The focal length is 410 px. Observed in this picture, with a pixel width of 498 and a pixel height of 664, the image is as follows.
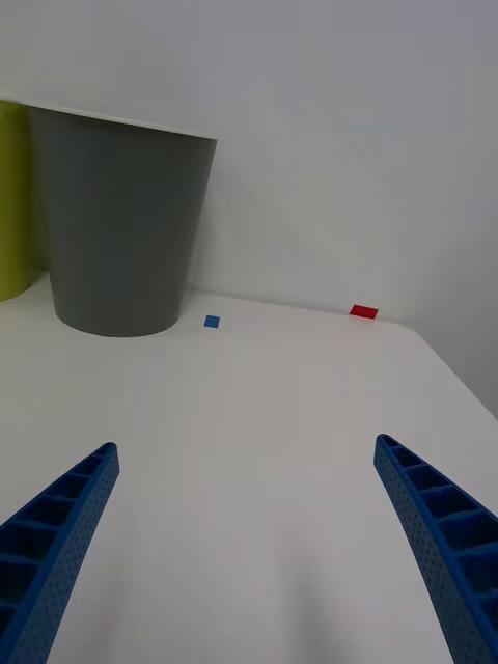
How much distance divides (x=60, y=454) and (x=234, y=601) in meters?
0.16

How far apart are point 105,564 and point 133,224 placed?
12.04 inches

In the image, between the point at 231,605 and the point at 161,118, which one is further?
the point at 161,118

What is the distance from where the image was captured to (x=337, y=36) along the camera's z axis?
50.1cm

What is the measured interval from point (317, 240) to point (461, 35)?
302 mm

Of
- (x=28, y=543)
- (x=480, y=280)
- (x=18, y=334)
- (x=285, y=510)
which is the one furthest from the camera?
(x=480, y=280)

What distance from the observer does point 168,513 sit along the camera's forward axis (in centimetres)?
27.1

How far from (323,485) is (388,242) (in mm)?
436

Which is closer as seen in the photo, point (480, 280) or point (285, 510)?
point (285, 510)

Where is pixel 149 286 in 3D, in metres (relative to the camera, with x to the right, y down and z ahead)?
(-0.107, -0.054, 0.460)

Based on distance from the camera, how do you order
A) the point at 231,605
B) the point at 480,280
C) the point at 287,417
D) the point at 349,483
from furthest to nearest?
the point at 480,280 → the point at 287,417 → the point at 349,483 → the point at 231,605

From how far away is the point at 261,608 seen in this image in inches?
8.83

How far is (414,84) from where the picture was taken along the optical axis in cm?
52.6

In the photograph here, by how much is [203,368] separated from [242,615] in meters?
0.26

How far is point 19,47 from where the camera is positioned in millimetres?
501

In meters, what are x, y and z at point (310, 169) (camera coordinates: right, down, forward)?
(0.093, -0.234, 0.574)

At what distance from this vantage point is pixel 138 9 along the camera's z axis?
19.15 inches

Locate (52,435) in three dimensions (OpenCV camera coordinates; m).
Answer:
(-0.150, 0.078, 0.316)

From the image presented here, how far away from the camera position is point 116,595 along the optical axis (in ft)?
0.71

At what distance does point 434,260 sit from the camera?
64.4 cm

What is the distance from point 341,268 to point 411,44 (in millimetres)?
300

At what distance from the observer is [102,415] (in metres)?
0.35

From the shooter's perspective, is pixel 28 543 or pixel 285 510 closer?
pixel 28 543
